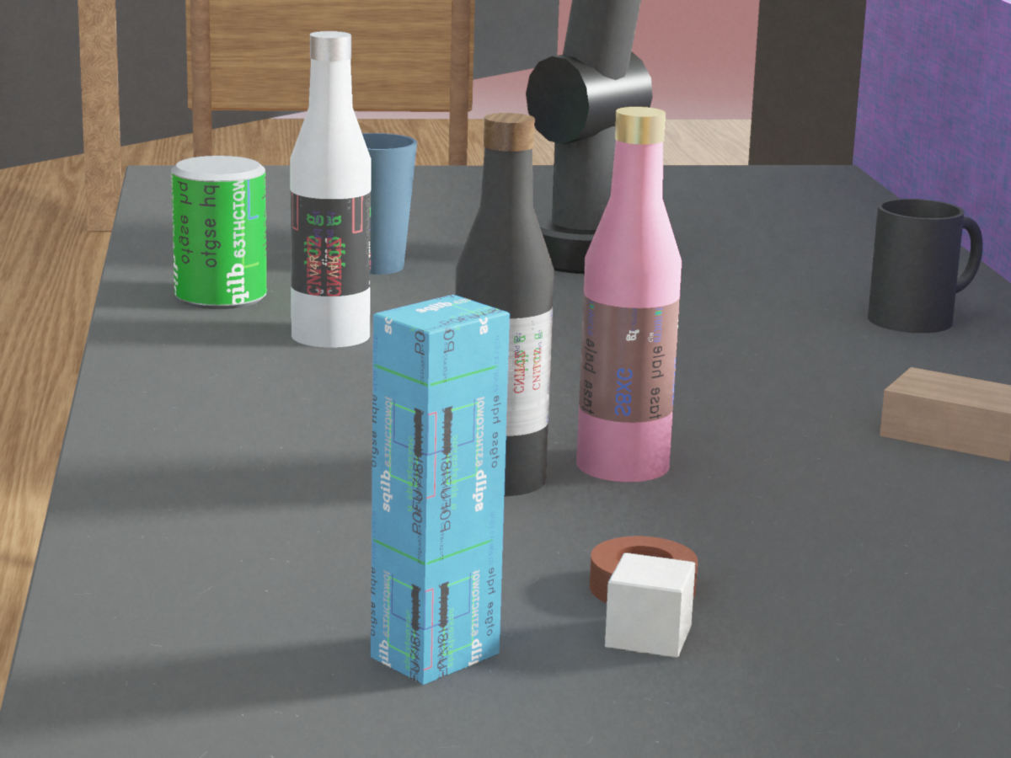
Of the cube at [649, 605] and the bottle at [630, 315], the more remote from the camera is the bottle.
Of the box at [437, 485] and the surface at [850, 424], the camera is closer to the box at [437, 485].
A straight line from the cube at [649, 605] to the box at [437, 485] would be 0.5 ft long.
